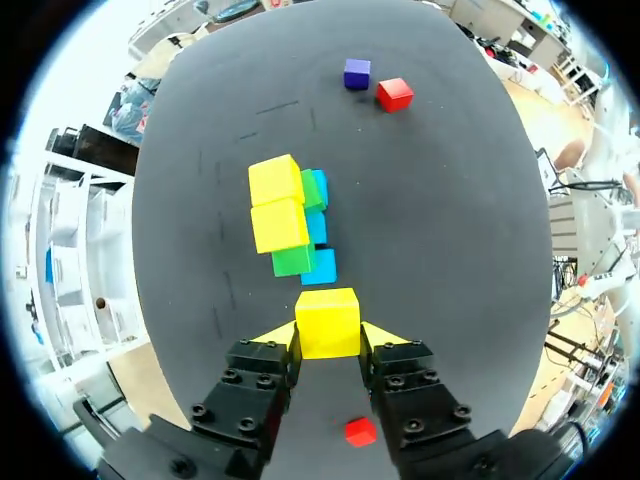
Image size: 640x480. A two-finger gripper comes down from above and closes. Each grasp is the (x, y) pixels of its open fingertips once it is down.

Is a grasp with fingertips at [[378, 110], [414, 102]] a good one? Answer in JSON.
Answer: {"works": true}

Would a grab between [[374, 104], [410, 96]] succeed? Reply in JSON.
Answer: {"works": true}

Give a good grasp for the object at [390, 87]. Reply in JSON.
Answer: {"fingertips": [[364, 105], [421, 98]]}

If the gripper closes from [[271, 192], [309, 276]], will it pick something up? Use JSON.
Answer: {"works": false, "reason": "finger_hits_object"}

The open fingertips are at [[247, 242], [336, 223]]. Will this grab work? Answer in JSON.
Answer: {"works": true}

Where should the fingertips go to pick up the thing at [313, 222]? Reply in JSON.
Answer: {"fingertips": [[240, 204], [343, 223]]}

